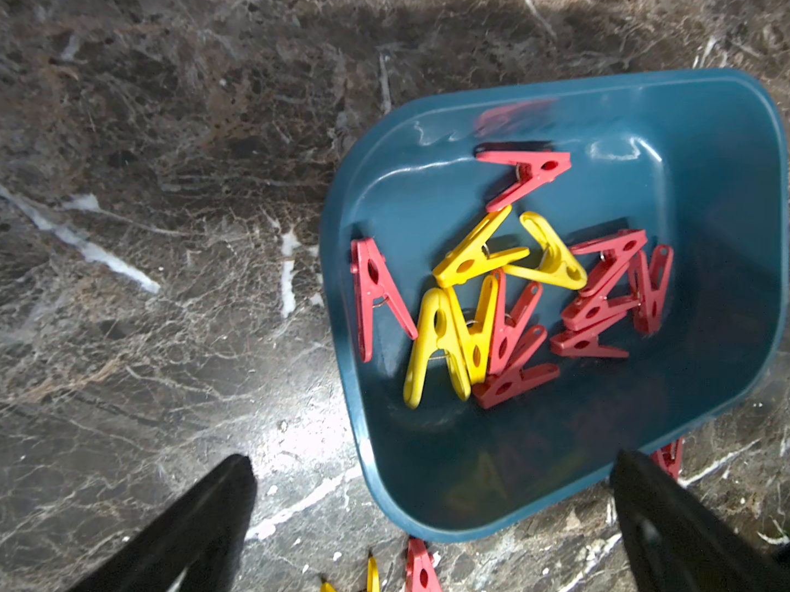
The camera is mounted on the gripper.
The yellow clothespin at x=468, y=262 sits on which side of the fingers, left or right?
right
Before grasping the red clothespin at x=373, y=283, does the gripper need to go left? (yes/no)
Yes.
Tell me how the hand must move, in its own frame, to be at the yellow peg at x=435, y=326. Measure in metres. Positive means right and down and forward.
[0.004, 0.032, 0.099]
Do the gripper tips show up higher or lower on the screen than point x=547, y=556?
Higher.
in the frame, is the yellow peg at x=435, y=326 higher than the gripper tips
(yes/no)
Yes.
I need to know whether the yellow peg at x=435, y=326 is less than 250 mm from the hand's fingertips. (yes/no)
Yes.
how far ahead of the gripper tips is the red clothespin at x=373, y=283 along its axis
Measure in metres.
0.092
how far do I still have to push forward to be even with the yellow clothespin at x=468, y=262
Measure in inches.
4.5
